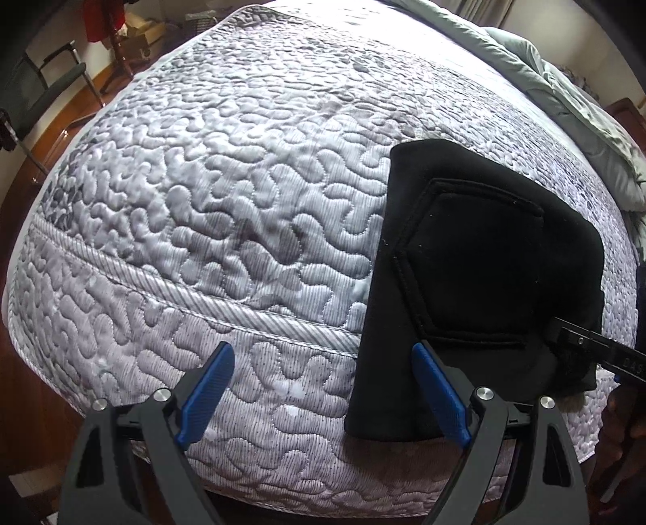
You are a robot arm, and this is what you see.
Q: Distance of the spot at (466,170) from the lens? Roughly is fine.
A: The depth of the spot at (466,170) is 122 mm.
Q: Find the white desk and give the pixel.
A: I don't see any white desk in this image.
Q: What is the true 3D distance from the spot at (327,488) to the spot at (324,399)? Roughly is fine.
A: Taking depth into account, the spot at (327,488) and the spot at (324,399) are 69 mm apart.
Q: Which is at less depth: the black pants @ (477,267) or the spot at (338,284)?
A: Out of the black pants @ (477,267) and the spot at (338,284), closest to the camera is the black pants @ (477,267).
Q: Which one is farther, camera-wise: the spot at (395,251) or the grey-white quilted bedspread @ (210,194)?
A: Between the spot at (395,251) and the grey-white quilted bedspread @ (210,194), the greater distance from the camera belongs to the grey-white quilted bedspread @ (210,194).
